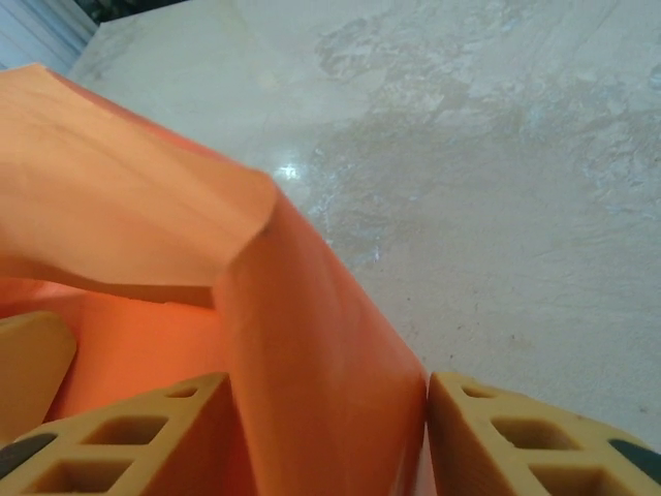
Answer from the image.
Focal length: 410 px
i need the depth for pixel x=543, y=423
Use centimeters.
7.1 centimeters.

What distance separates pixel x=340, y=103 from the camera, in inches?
13.9 inches.

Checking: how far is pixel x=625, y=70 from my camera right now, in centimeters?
26.3 centimeters.

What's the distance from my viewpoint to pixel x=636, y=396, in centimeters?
18.5 centimeters.

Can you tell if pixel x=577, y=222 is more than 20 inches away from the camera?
No.

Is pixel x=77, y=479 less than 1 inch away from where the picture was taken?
No.

